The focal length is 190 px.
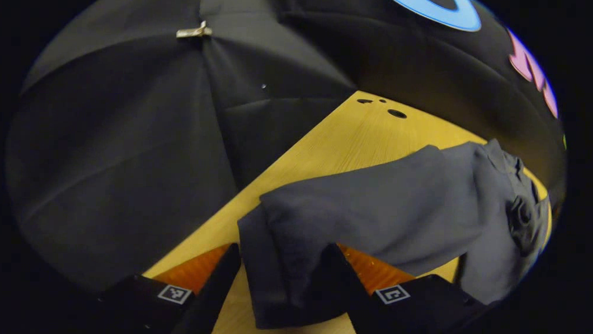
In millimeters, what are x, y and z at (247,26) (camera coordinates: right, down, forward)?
(-133, -467, 388)

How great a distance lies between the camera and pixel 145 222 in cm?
36.9

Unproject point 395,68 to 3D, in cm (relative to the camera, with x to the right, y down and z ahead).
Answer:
(29.7, -32.7, 42.6)

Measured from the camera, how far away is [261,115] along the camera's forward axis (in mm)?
566

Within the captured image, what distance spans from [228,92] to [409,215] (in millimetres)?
551

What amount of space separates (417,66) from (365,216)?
0.51 metres

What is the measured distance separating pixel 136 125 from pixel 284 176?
39.1 cm

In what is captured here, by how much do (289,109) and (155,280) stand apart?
58.9 cm

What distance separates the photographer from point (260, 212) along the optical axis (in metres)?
0.17

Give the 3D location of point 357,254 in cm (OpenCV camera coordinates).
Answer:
(4.6, 7.2, 11.9)

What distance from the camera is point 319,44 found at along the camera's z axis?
458mm

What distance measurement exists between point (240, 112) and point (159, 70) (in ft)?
0.95

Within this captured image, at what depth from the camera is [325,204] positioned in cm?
17.5

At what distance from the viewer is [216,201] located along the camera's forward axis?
1.878 ft

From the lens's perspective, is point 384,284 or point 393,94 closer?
point 384,284

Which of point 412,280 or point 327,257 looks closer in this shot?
point 412,280

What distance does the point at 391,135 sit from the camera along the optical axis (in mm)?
341

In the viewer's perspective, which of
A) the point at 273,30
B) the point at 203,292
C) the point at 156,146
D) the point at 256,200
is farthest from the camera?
the point at 273,30

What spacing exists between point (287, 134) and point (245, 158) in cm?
17.1

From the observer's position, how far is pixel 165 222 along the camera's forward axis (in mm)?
421

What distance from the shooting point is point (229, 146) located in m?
0.58

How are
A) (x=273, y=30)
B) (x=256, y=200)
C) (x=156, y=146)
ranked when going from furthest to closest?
1. (x=273, y=30)
2. (x=156, y=146)
3. (x=256, y=200)

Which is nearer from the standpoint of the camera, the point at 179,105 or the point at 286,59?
the point at 179,105
